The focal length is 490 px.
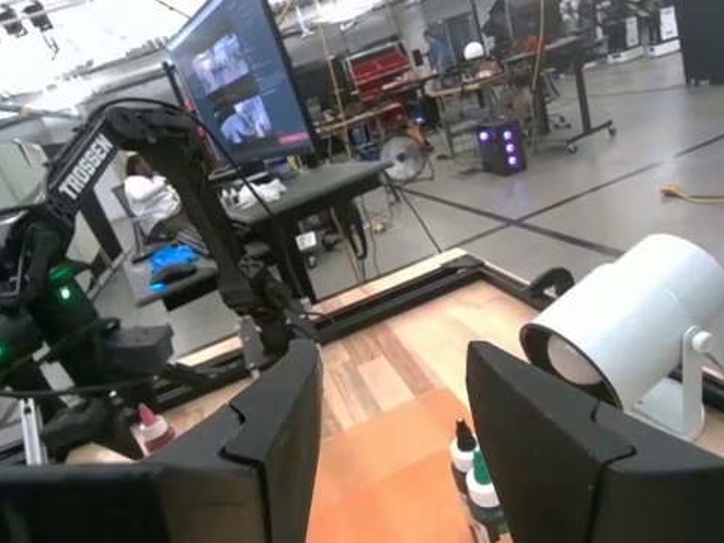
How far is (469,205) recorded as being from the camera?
431.1 cm

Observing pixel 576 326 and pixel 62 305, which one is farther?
pixel 62 305

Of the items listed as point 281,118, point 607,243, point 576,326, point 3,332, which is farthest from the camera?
point 607,243

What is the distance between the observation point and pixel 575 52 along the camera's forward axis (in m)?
4.931

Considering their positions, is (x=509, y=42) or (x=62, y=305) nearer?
(x=62, y=305)

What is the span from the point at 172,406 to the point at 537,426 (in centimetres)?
79.7

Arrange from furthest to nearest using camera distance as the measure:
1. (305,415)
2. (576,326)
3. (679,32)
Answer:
(679,32) > (576,326) > (305,415)

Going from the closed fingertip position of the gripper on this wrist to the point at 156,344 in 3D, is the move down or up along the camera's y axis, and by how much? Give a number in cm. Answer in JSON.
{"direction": "down", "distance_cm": 5.8}

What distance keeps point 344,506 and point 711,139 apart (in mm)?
4705

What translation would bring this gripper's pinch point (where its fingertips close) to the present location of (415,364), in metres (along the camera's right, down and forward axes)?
(0.066, 0.110, 0.573)

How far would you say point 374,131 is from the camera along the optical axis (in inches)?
199.31

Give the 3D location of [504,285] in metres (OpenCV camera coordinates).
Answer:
(0.231, 0.024, 0.804)

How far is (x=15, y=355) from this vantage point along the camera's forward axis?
43.2 centimetres

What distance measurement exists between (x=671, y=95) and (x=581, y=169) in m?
2.163

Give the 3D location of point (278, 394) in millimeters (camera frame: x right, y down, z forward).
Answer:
(-13, 20, 78)

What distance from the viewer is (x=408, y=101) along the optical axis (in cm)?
509.8

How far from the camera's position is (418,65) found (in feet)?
16.299

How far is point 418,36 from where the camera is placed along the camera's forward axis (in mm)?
4876

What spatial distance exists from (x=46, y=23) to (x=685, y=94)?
6411 mm

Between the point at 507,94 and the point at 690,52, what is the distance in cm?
176.2

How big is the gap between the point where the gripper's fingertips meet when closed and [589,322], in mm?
341

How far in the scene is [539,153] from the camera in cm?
517.9

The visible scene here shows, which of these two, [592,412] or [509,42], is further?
[509,42]

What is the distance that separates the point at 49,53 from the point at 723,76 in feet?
20.325

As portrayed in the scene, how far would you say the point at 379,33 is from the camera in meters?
4.788

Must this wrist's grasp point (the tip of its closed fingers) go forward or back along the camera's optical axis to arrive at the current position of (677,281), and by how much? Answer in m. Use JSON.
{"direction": "forward", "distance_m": 0.302}

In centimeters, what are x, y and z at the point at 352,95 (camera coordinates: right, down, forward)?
(-10.2, -174.2, 486.5)
